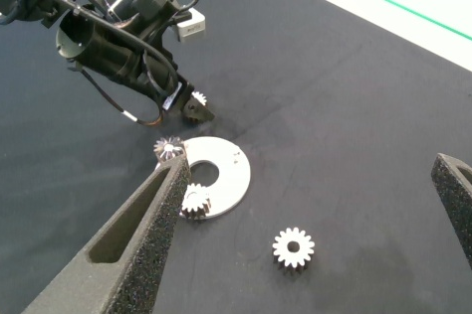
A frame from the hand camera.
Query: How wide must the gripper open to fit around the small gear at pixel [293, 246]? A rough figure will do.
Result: 0.04 meters.
